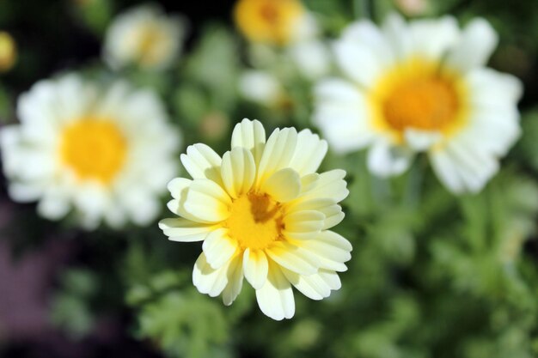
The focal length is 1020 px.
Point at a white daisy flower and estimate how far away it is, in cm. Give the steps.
Pixel: (421, 100)
Edges: (321, 82), (519, 127)
Apparent span = sqrt((519 - 321)^2 + (127 - 82)^2) = 203 px
Physical span ≈ 5.2 cm
Depth = focal length * physical span / apparent span = 1020 * 5.2 / 203 = 26.1 cm
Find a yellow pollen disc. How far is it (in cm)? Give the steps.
Pixel: (419, 100)
Edges: (373, 100), (463, 100)
Apparent span = 463 - 373 = 90 px
Physical span ≈ 2.4 cm
Depth = focal length * physical span / apparent span = 1020 * 2.4 / 90 = 27.2 cm
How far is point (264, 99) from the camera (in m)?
0.34
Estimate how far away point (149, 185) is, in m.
0.29
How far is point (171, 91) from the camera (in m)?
0.35
